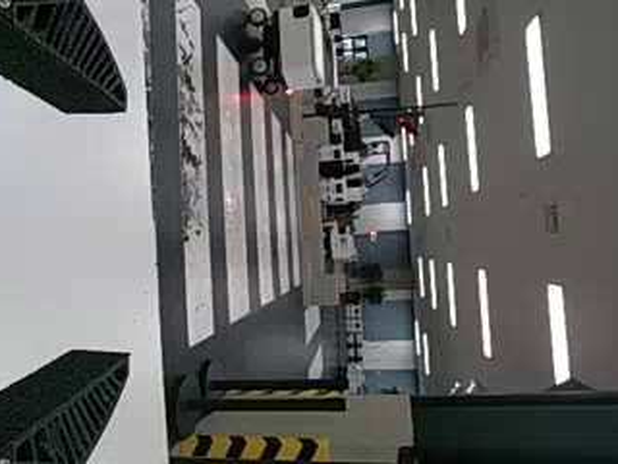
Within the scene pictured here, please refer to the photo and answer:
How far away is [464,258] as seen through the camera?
7.294 metres

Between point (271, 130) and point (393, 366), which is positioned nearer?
point (271, 130)

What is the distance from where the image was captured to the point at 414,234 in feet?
45.425

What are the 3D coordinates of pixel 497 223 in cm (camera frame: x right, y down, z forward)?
(237.2, -11.1, 543.3)

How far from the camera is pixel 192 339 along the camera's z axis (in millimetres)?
2460

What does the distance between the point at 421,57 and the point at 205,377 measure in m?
9.378

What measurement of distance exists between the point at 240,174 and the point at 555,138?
107.41 inches

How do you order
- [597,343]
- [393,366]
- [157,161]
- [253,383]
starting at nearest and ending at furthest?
[157,161] < [253,383] < [597,343] < [393,366]

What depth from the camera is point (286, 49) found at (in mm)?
4154

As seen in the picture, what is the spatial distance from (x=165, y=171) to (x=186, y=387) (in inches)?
46.78

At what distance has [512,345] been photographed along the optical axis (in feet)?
16.663

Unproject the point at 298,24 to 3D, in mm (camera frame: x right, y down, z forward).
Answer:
(-113, -2068, 4148)

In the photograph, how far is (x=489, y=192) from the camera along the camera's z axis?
566.7 cm

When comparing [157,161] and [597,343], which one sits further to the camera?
[597,343]

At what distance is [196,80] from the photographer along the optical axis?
2.763 m

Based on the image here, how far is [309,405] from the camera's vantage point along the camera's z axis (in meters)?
2.150

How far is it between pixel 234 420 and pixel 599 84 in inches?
129.74

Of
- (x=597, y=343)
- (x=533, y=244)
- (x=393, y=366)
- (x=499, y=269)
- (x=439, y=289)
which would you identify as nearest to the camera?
(x=597, y=343)

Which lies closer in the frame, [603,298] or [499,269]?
[603,298]

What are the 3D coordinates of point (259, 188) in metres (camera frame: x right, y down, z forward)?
(-0.519, -0.451, 4.336)

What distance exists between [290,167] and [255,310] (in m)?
2.892

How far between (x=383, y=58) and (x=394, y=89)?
113.5cm

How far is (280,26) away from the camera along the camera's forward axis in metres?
4.176
